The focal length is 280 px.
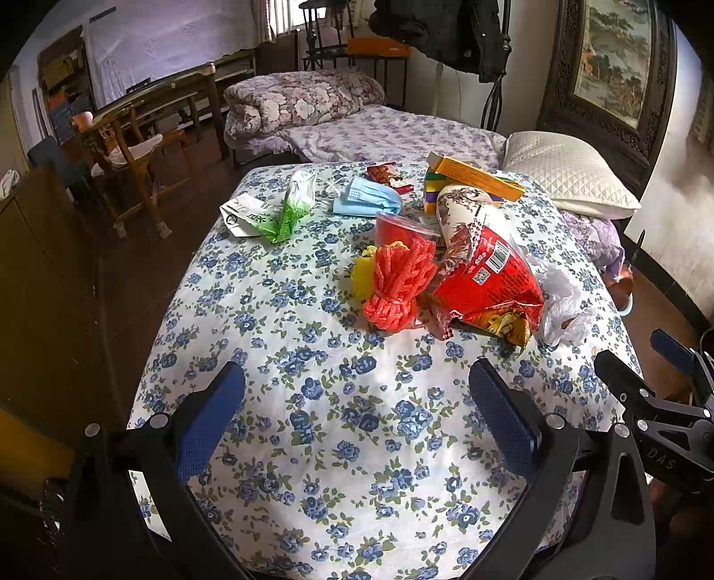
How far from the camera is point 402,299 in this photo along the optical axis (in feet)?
0.592

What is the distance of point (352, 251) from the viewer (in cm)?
27.2

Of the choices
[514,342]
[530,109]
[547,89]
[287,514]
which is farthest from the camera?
[530,109]

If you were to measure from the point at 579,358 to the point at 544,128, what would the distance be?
1.226 m

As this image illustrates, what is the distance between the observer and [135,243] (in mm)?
1103

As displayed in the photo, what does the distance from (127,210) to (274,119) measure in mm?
1025

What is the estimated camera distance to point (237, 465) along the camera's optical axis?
0.471 feet

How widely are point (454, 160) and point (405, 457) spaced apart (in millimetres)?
239

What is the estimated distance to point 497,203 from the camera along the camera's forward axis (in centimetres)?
28.9

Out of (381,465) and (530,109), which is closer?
(381,465)

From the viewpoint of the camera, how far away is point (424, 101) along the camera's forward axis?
140.0 centimetres

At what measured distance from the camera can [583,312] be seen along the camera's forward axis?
16.8cm

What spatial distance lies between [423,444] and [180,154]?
2.671 meters

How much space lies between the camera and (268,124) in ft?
3.259

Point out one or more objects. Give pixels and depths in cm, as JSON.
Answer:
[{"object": "green wrapper", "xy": [292, 210], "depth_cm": 23.0}, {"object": "orange box", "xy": [473, 176], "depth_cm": 23.2}, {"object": "red snack bag", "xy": [487, 286], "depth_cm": 17.5}, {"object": "crumpled white plastic bag", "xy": [562, 308], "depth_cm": 19.1}, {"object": "blue face mask", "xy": [368, 201], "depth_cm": 29.0}, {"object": "overturned paper cup", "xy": [460, 205], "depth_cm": 23.4}]

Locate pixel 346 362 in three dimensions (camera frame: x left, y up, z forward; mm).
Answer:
(8, -56, 196)

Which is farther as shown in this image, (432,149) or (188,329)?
(432,149)

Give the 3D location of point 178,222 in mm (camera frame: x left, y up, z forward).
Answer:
(936, 331, 1189)
